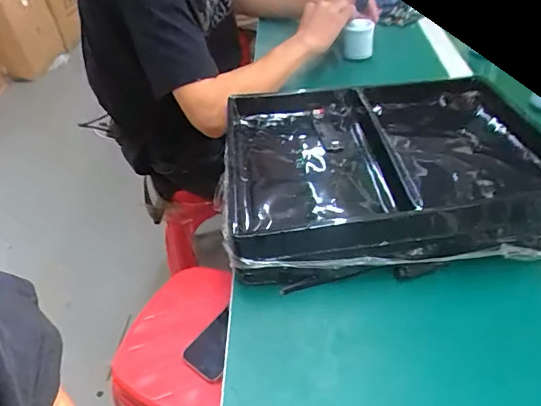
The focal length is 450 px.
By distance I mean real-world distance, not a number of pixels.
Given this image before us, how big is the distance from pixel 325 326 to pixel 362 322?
3.6cm

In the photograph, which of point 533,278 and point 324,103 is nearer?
point 533,278

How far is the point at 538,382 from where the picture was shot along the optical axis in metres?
0.391

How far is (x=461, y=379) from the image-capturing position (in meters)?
0.390

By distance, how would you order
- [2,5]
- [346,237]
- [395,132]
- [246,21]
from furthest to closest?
[2,5]
[246,21]
[395,132]
[346,237]

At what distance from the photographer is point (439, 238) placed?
44.4 cm

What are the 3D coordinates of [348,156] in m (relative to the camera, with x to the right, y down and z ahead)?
(0.098, -0.058, 0.562)

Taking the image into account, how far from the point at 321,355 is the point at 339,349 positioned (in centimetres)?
1.8

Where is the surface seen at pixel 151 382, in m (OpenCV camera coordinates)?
(-0.186, 0.281, 0.704)

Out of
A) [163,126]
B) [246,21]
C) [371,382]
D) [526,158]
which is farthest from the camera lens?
[246,21]

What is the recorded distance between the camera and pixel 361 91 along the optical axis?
61.8 centimetres

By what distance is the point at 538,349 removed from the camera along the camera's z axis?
16.31 inches

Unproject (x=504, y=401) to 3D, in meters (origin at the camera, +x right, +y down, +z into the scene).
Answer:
(0.200, 0.170, 0.378)

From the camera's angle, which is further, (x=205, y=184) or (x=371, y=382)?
(x=205, y=184)

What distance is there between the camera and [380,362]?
0.406 m

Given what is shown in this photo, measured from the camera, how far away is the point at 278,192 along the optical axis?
1.706 feet

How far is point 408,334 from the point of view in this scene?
0.418 metres

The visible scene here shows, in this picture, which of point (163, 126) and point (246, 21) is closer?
point (163, 126)

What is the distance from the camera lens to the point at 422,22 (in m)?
1.020

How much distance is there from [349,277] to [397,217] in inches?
3.16

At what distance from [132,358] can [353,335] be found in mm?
457

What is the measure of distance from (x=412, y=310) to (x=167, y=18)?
54.1 centimetres

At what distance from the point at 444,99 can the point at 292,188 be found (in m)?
0.313
